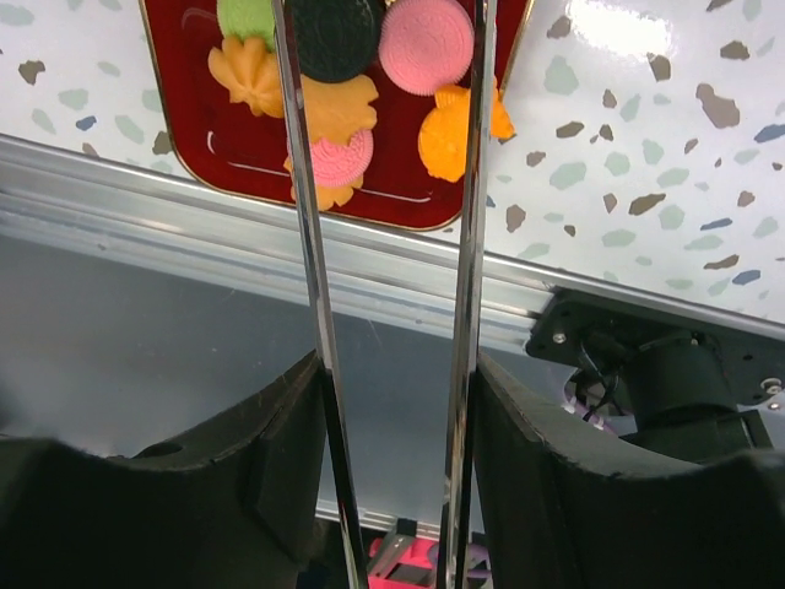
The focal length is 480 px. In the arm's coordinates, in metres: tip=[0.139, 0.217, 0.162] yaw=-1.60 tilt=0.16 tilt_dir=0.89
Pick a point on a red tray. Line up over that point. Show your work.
Red tray: pixel (229, 147)
Spot straight below the gripper: (434, 151)
Gap right in the image: about -0.120 m
Gap up in the image: about -0.014 m
Image right, in the arm's axes = (cos(yaw), sin(yaw)) = (cos(-1.60), sin(-1.60)) = (-0.029, -1.000)
Image up, in the arm's axes = (-sin(yaw), cos(yaw)) = (1.000, -0.029)
Move = gap right * image right + gap up * image up = -0.120 * (-0.029, -1.000) + (-0.014) * (1.000, -0.029) = (-0.011, 0.120) m
Target = tip + move = (0.139, 0.217) + (-0.011, 0.120) = (0.128, 0.337) m
Length of the move = sqrt((-0.011)^2 + 0.120^2) = 0.121 m
Lined up already (within 0.02 m)? 0.121 >= 0.02, so no
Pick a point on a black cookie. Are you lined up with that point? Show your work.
Black cookie: pixel (336, 31)
Spot straight below the gripper: (434, 151)
Gap right in the image: about -0.046 m
Gap up in the image: about 0.055 m
Image right, in the arm's axes = (cos(yaw), sin(yaw)) = (cos(-1.60), sin(-1.60)) = (-0.029, -1.000)
Image up, in the arm's axes = (-sin(yaw), cos(yaw)) = (1.000, -0.029)
Move = gap right * image right + gap up * image up = -0.046 * (-0.029, -1.000) + 0.055 * (1.000, -0.029) = (0.056, 0.044) m
Target = tip + move = (0.139, 0.217) + (0.056, 0.044) = (0.195, 0.261) m
Length of the move = sqrt(0.056^2 + 0.044^2) = 0.071 m
Lined up (within 0.02 m)? 0.071 >= 0.02, so no
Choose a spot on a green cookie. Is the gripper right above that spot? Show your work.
Green cookie: pixel (247, 19)
Spot straight below the gripper: (434, 151)
Gap right in the image: about -0.090 m
Gap up in the image: about 0.055 m
Image right, in the arm's axes = (cos(yaw), sin(yaw)) = (cos(-1.60), sin(-1.60)) = (-0.029, -1.000)
Image up, in the arm's axes = (-sin(yaw), cos(yaw)) = (1.000, -0.029)
Move = gap right * image right + gap up * image up = -0.090 * (-0.029, -1.000) + 0.055 * (1.000, -0.029) = (0.058, 0.088) m
Target = tip + move = (0.139, 0.217) + (0.058, 0.088) = (0.197, 0.305) m
Length of the move = sqrt(0.058^2 + 0.088^2) = 0.105 m
Lined up (within 0.02 m)? 0.105 >= 0.02, so no
